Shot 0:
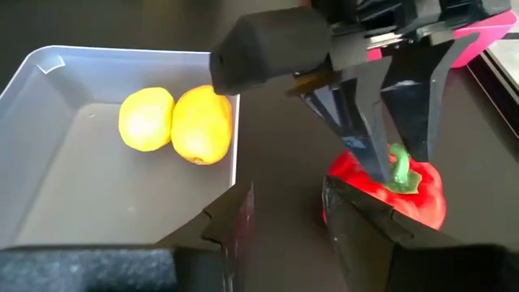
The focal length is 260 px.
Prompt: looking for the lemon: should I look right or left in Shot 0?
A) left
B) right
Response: A) left

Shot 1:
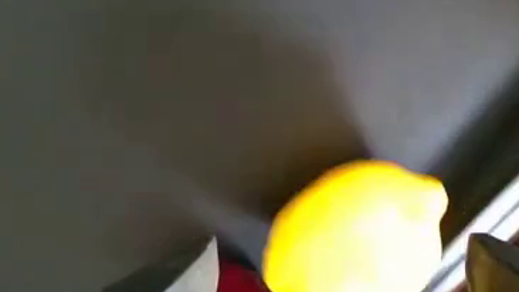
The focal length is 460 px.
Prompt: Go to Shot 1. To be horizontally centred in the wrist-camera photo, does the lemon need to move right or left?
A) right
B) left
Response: B) left

